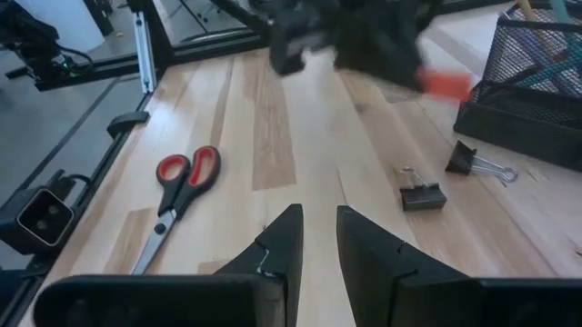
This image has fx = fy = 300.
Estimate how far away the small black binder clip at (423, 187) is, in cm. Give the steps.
Actual size ≈ 3.2 cm
Endpoints: (399, 189), (438, 187)
Size in the image = √((438 − 399)² + (189 − 187)²) = 39 px
Depth = focal length × actual size / size in the image = 300 × 3.2 / 39 = 24.6 cm
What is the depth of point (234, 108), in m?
0.432
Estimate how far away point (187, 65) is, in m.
0.598
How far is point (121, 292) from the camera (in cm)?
3.5
